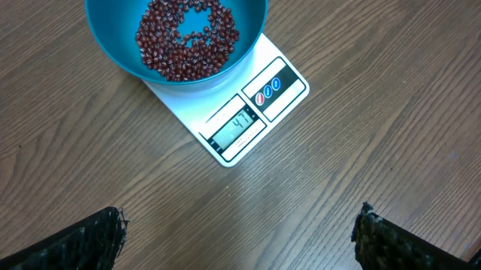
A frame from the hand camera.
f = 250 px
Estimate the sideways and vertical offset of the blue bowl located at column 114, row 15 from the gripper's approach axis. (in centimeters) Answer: Shift 13.1cm left and 7.4cm up.
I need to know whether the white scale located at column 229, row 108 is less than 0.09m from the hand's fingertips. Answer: no
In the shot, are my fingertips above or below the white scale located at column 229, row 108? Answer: The fingertips appear below the white scale located at column 229, row 108 in the shot.
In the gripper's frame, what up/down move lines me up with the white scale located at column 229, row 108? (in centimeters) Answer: Move 3.0cm down.
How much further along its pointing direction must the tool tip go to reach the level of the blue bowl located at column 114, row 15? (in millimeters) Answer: The blue bowl located at column 114, row 15: 210mm.
